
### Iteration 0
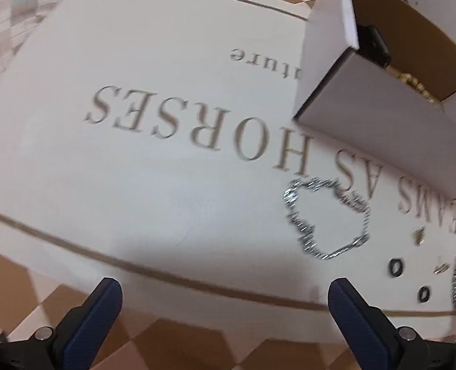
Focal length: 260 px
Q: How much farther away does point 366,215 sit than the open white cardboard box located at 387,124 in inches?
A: about 1 inch
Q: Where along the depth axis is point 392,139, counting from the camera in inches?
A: about 5 inches
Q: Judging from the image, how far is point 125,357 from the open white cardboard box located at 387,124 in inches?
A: about 8 inches
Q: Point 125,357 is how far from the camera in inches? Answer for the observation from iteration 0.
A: about 4 inches

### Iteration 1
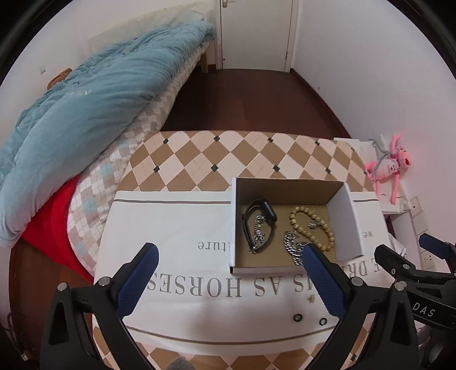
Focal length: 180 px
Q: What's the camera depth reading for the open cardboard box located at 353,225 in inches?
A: about 8 inches
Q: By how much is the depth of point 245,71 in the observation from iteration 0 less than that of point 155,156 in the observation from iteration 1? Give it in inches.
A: 8 inches
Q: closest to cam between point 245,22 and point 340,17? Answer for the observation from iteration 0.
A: point 340,17
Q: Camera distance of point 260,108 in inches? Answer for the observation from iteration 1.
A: about 49 inches
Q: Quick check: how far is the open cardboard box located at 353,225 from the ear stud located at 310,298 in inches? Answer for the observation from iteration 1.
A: about 5 inches
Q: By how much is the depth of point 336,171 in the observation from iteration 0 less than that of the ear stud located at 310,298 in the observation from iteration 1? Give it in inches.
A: 2 inches
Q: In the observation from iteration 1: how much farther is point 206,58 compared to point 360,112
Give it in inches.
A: about 30 inches
